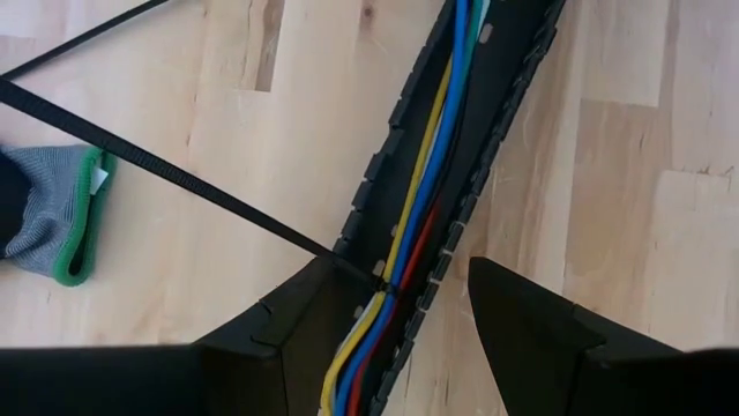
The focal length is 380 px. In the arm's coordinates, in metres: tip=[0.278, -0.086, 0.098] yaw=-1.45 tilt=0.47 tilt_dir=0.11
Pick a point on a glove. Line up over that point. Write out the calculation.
Glove: at (50, 249)
Where the gripper would land: (391, 266)
Error right in the image: about -0.187 m
Error up in the image: about 0.011 m
Image right, in the arm's axes = (cos(yaw), sin(yaw)) = (cos(-1.45), sin(-1.45)) = (0.121, -0.993)
Image up, in the arm's axes = (-sin(yaw), cos(yaw)) = (0.993, 0.121)
Move = error right * image right + error up * image up = -0.187 * (0.121, -0.993) + 0.011 * (0.993, 0.121) = (-0.012, 0.187) m
Goal = tip + move = (0.278, -0.086) + (-0.012, 0.187) = (0.266, 0.101) m
Distance to move = sqrt((-0.012)^2 + 0.187^2) = 0.187 m
Lined up before moving (within 0.02 m)? 0.187 >= 0.02, so no
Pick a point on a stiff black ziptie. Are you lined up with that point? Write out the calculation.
Stiff black ziptie: at (24, 71)
Where the gripper would land: (391, 266)
Error right in the image: about -0.222 m
Error up in the image: about 0.119 m
Image right, in the arm's axes = (cos(yaw), sin(yaw)) = (cos(-1.45), sin(-1.45)) = (0.121, -0.993)
Image up, in the arm's axes = (-sin(yaw), cos(yaw)) = (0.993, 0.121)
Move = error right * image right + error up * image up = -0.222 * (0.121, -0.993) + 0.119 * (0.993, 0.121) = (0.091, 0.235) m
Goal = tip + move = (0.278, -0.086) + (0.091, 0.235) = (0.369, 0.149) m
Distance to move = sqrt(0.091^2 + 0.235^2) = 0.252 m
Lined up (within 0.02 m)? 0.252 >= 0.02, so no
